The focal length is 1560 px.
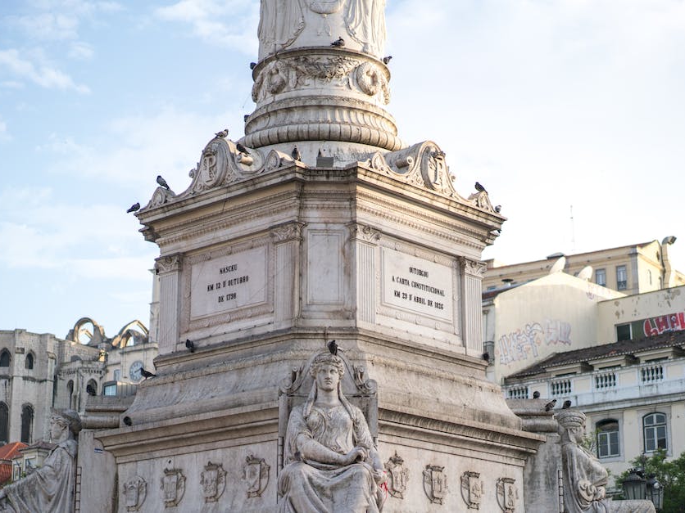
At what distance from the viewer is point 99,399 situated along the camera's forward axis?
75.5 ft

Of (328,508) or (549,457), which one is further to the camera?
(549,457)

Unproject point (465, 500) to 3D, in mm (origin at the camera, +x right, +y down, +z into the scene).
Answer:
(1673, 3313, 21163)

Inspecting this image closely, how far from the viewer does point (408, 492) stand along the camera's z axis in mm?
20363

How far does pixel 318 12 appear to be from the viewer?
2381 centimetres

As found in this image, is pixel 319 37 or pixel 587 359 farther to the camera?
pixel 587 359

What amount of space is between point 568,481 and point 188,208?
680 centimetres

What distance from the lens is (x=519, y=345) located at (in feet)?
194

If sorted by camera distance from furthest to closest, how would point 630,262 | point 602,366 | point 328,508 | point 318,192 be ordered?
point 630,262
point 602,366
point 318,192
point 328,508

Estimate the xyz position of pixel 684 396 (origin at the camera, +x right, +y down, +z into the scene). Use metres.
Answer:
(10.87, 4.45, 49.60)

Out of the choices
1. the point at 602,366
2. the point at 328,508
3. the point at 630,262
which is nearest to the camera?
the point at 328,508

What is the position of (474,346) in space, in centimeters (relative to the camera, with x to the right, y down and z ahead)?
(194, 132, 2284)

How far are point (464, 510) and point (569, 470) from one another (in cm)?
230

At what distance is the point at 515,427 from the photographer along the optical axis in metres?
22.3

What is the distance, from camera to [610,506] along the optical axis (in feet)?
74.5

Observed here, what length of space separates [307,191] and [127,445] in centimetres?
436

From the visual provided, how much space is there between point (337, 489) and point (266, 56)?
836 centimetres

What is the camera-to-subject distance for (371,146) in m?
23.4

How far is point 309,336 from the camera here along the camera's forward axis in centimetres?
2095

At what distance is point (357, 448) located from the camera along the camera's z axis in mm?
18516

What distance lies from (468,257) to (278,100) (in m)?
3.76

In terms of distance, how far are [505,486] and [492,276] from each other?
188 ft
